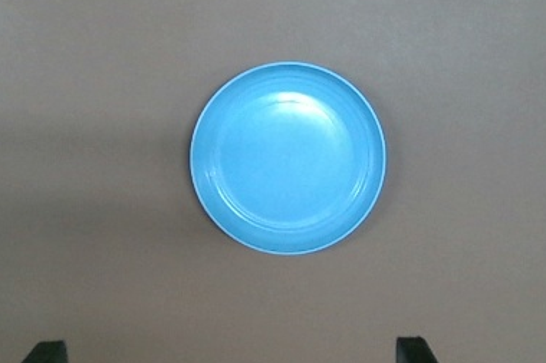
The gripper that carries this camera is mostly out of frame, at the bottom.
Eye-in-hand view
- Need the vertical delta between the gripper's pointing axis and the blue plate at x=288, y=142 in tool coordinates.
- Nudge it 0.013 m up.
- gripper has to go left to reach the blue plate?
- No
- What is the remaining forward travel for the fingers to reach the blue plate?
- Still 0.417 m.
